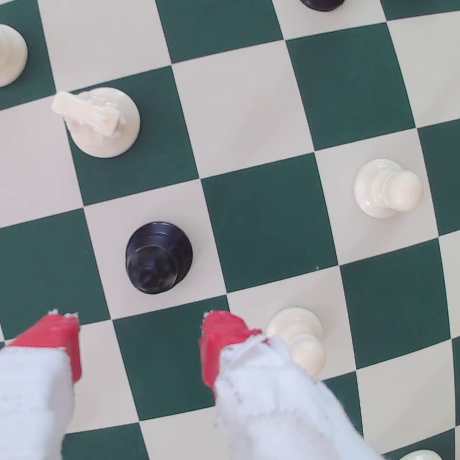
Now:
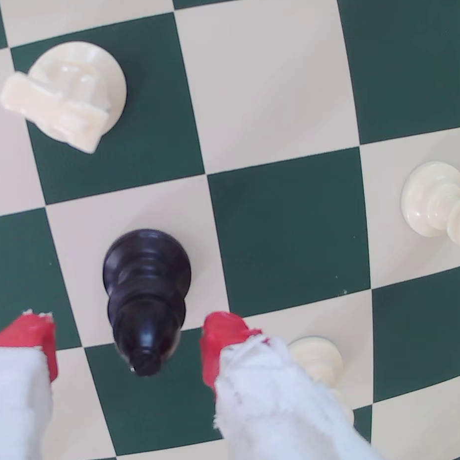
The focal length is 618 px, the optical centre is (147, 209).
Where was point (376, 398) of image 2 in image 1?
[358, 365]
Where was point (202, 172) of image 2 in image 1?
[197, 177]
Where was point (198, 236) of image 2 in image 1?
[197, 226]
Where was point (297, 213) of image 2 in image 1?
[271, 205]
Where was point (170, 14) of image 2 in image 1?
[169, 67]
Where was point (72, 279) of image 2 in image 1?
[104, 264]
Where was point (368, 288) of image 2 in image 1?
[337, 264]
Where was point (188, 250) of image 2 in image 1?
[190, 237]
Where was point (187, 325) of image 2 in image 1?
[193, 300]
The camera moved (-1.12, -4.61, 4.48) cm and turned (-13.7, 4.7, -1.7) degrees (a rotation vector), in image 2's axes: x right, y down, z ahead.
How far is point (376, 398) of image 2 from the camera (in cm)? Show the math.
In image 1: (358, 365)
Lens distortion: too large to triangulate
Depth by eye ≈ 15.6 cm
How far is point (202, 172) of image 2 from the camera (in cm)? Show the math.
In image 1: (197, 177)
Lens distortion: small
Corrected for the turn = (197, 177) rotated by (13.7, -4.7, 1.7) degrees = (150, 25)
Parallax in y = 25 - 172 = -147 px
Pixels from centre = 25 - 209 = -184 px
Depth = (focal length × move down - pixels from centre × move ahead) / parallax = (618 × (-4.61) - (-184) × 4.48) / (-147) = (-2848.98 - (-824.32)) / (-147) = -2024.66 / (-147) = 13.8 cm
